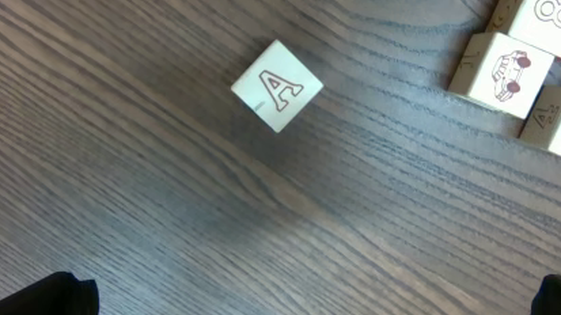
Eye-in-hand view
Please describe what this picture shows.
A wrist camera looks down on a dark wood-grain surface with one pale block marked with the letter A and a few more blocks grouped at the upper right, while black gripper tips show at the lower corners.
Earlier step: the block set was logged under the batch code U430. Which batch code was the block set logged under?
U430
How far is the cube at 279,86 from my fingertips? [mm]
115 millimetres
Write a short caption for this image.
Pale toy blocks rest on a dark wood-grain surface below a gripper.
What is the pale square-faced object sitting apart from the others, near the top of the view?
A wooden letter block
